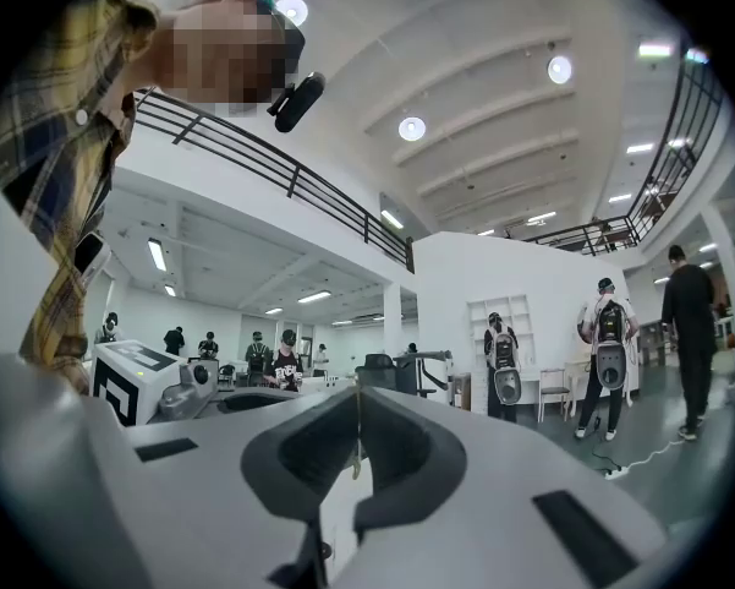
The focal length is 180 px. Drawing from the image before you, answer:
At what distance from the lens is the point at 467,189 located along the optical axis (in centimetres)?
496.0

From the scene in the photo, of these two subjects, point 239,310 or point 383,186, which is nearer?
point 383,186

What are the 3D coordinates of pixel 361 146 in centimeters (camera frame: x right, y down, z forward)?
(-12.9, -339.7, 357.4)

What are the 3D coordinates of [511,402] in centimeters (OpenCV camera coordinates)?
(174.5, 129.4, 170.8)

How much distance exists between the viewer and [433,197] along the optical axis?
5494 mm

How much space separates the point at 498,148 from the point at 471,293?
4245mm

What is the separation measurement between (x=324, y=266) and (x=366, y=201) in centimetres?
165.0

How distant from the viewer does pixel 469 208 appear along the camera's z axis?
562.6 centimetres

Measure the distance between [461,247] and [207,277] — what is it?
17.586ft

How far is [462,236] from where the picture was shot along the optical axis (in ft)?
11.298

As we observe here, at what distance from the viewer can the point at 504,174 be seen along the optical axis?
4157 millimetres

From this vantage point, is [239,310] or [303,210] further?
[239,310]

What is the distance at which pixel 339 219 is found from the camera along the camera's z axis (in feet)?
8.897

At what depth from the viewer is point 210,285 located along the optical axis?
11.830 ft

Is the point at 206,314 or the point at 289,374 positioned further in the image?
the point at 206,314

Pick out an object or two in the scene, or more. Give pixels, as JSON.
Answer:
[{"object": "handle", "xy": [356, 468]}]

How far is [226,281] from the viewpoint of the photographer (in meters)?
3.459

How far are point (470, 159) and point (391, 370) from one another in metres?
5.689
